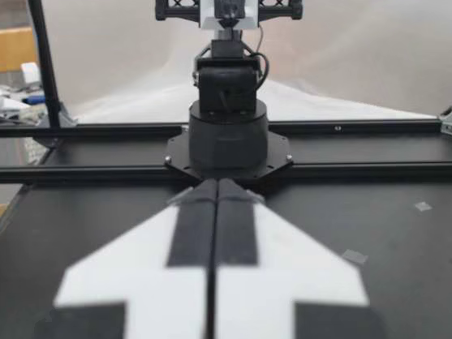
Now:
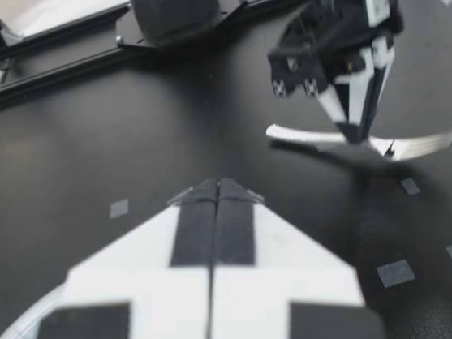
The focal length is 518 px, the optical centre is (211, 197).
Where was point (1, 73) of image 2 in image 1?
[45, 149]
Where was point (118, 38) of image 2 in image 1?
[166, 158]
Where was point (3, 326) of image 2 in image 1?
out of view
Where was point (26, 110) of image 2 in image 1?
[61, 197]
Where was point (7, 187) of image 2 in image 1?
[24, 273]
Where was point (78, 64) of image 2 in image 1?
[122, 169]
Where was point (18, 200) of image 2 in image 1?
[31, 291]
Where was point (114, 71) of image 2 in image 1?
[153, 186]
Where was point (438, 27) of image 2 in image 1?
out of view
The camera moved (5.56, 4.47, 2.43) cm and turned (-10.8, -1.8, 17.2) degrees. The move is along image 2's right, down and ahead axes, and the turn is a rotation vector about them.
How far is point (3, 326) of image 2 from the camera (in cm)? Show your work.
In image 1: out of view, so can't triangulate
Estimated depth ~ 44.1 cm
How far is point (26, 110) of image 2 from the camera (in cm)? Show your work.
In image 1: (61, 197)
Lens distortion: small
Corrected for the turn = (61, 197) rotated by (10.8, 1.8, -17.2) degrees = (69, 143)
Disparity in x = 69 - 26 = 43 px
Pixels from centre = 69 - 211 = -142 px
Depth = (focal length * move right - pixels from centre * move ahead) / disparity = (518 * 5.56 - (-142) * 2.43) / 43 = (2880.08 - (-345.06)) / 43 = 3225.14 / 43 = 75.0 cm
